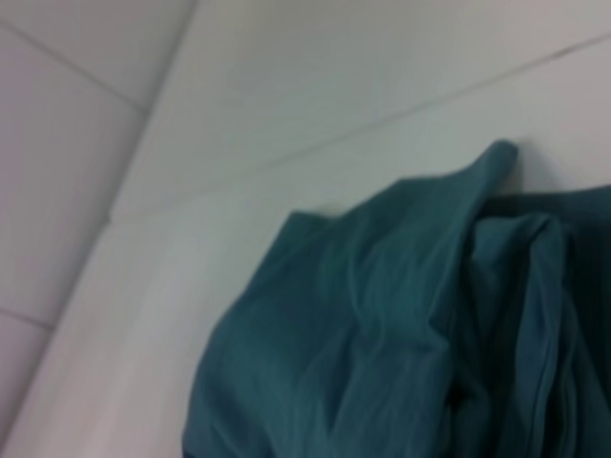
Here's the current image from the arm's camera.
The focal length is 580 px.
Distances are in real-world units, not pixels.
| distance between pixel (84,414) and pixel (382,111) | 44 centimetres. |
| depth reading for pixel (414,171) | 41 centimetres. |
| range to pixel (382,111) | 48 centimetres. |
| camera depth of pixel (356,127) | 50 centimetres. |
| pixel (141,98)-pixel (434,82) closer to camera | Pixel (434,82). |
| distance from camera to pixel (515,197) | 33 centimetres. |
